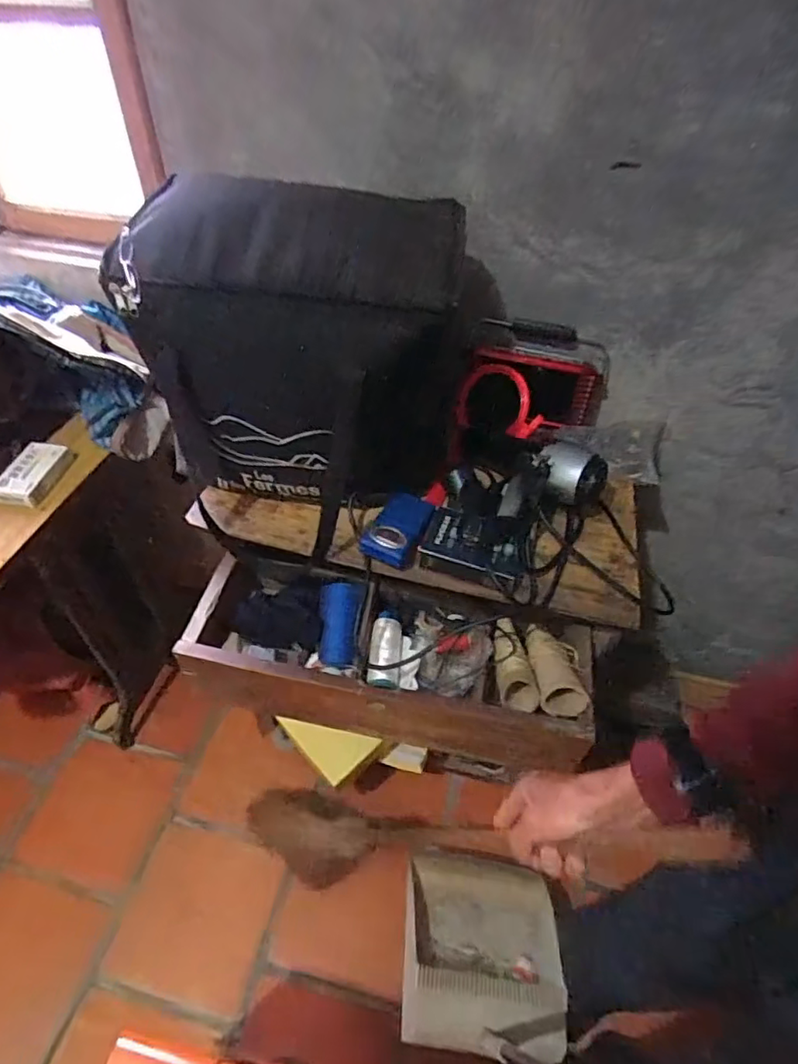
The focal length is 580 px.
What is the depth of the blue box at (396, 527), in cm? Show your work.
Opposite edges: (410, 494), (381, 563)
Real span ≈ 10.0 cm
Span in the image = √((410 - 381)² + (563 - 494)²) = 75 px
Depth = focal length · real span / span in the image = 580 · 10.0 / 75 = 77.3 cm
